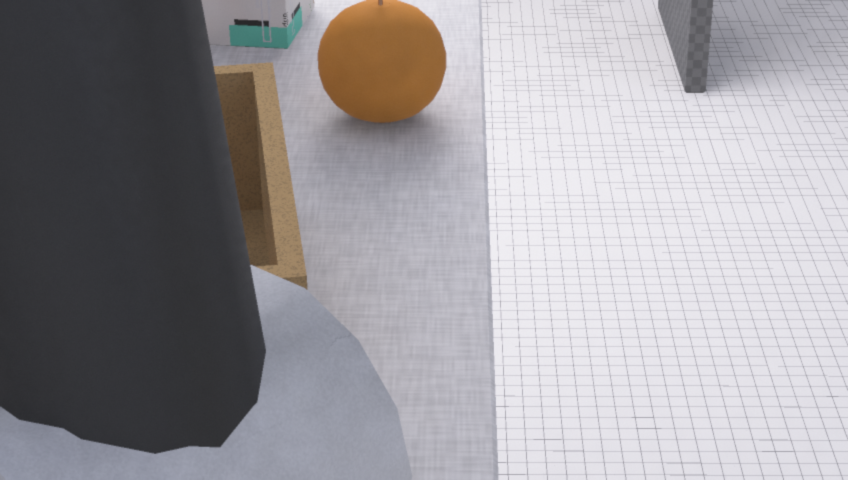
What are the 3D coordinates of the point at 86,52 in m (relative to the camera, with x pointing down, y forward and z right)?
(-0.034, 0.280, -0.062)

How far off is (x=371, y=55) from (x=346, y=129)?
0.169ft

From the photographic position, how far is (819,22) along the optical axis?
263.3 centimetres

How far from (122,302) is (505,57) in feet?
7.36

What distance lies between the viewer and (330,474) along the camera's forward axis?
337mm

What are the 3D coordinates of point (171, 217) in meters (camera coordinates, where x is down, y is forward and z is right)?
(-0.004, 0.299, -0.049)

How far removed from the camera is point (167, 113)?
0.29 m

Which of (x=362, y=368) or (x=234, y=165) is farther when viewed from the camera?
(x=234, y=165)

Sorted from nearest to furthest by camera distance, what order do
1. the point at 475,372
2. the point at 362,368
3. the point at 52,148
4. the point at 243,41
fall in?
the point at 52,148 < the point at 362,368 < the point at 475,372 < the point at 243,41

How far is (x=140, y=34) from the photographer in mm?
286

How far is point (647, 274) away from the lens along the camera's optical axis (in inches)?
74.62

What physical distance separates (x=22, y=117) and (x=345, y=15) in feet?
1.77

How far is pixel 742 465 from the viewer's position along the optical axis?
1559mm

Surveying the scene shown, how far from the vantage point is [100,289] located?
0.975 ft

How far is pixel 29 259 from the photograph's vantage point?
0.29 meters

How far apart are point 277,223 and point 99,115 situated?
0.965 feet

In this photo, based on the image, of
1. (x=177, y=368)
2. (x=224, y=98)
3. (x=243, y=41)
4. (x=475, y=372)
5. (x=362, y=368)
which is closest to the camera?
(x=177, y=368)

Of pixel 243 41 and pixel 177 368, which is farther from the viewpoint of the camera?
pixel 243 41

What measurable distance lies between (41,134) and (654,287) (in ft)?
5.33

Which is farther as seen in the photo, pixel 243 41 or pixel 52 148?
pixel 243 41

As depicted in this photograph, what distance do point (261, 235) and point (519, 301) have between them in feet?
3.75

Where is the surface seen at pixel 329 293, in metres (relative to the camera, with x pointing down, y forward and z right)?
(0.024, 0.679, -0.042)

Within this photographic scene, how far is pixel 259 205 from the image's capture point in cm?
74.2
